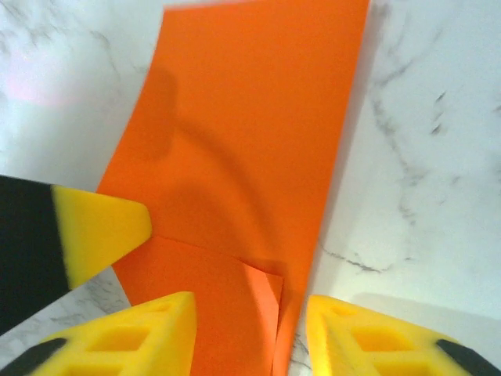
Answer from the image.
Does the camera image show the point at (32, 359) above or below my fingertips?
In the camera image, the point at (32, 359) is below the fingertips.
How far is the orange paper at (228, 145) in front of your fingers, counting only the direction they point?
0.053 metres.
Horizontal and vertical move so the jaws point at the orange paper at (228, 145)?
I'd say 0.010 metres left and 0.036 metres up.
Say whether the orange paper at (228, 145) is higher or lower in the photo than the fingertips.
In the photo, the orange paper at (228, 145) appears higher than the fingertips.
